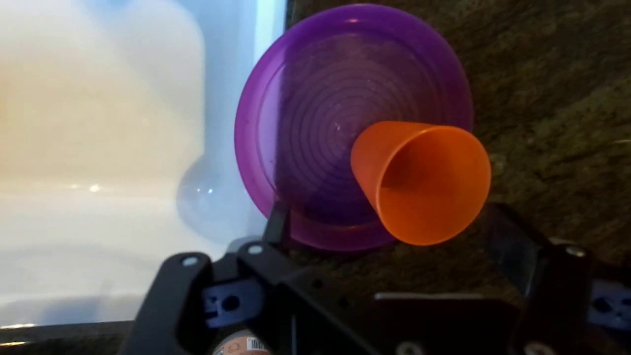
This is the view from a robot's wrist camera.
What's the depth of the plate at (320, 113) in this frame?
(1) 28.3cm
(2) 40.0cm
(1) 28.3cm
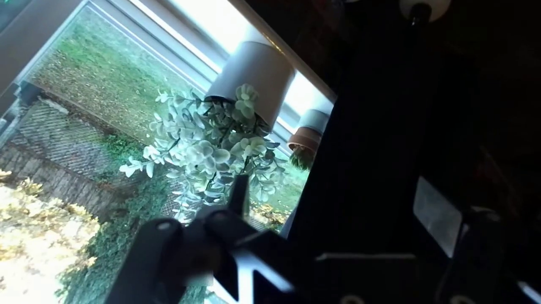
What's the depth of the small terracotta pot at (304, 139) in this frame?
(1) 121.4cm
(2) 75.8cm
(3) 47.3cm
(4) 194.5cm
(3) 47.3cm
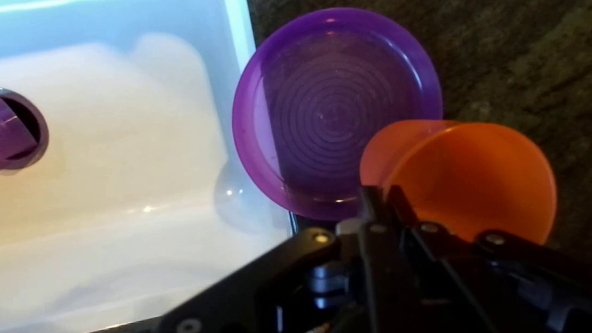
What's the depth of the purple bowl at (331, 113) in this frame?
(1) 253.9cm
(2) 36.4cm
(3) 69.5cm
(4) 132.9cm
(2) 36.4cm
